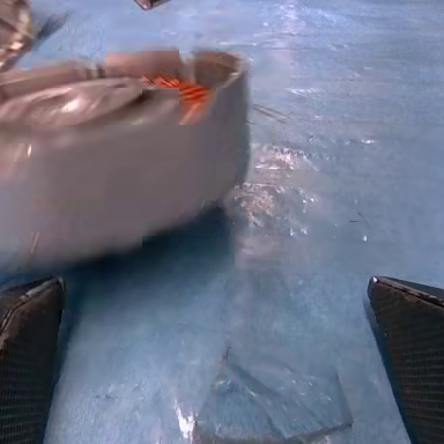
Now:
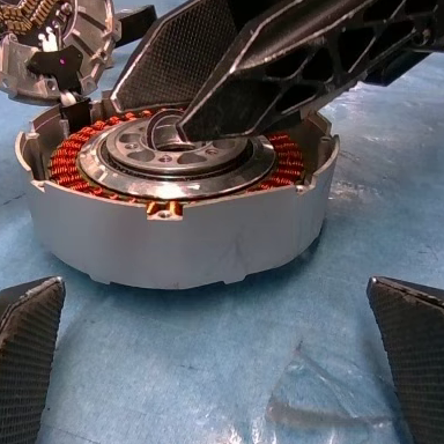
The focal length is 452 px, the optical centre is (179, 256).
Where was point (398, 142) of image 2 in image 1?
[324, 93]
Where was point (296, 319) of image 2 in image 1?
[222, 321]
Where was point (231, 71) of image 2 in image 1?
moved
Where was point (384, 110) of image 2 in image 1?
[308, 56]
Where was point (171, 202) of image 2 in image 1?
moved
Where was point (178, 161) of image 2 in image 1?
moved
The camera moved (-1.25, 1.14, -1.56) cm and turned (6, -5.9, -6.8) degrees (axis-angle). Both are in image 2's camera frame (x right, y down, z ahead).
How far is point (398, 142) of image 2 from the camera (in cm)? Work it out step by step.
Same point in image 1: (324, 93)
Lens distortion: small
Without the rotation = (324, 93) rotated by (-6, 5.9, 6.8) degrees = (388, 160)
Shift in y = 160 - 142 = 18 px
Pixels from centre = 160 - 256 = -96 px
Depth = (focal length · move down - pixels from centre · move ahead) / shift = (452 · 1.14 - (-96) · (-1.56)) / 18 = (515.28 - 149.76) / 18 = 365.52 / 18 = 20.3 cm
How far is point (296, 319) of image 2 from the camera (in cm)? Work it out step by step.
Same point in image 1: (222, 321)
Lens distortion: small
Without the rotation = (222, 321) rotated by (-6, 5.9, 6.8) degrees = (260, 379)
Shift in y = 379 - 319 = 60 px
Pixels from centre = 379 - 256 = 123 px
Depth = (focal length · move down - pixels from centre · move ahead) / shift = (452 · 1.14 - 123 · (-1.56)) / 60 = (515.28 - (-191.88)) / 60 = 707.16 / 60 = 11.8 cm
